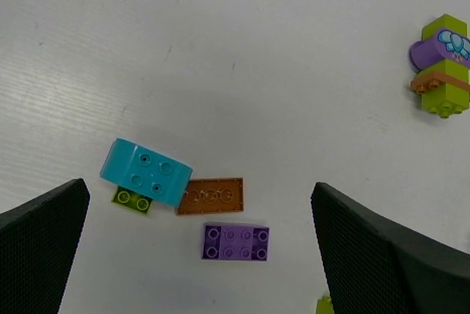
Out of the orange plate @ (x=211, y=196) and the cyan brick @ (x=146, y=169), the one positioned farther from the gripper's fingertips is the orange plate.
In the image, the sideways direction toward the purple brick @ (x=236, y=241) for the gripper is right.
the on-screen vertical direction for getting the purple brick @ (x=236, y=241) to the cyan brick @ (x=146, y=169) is up
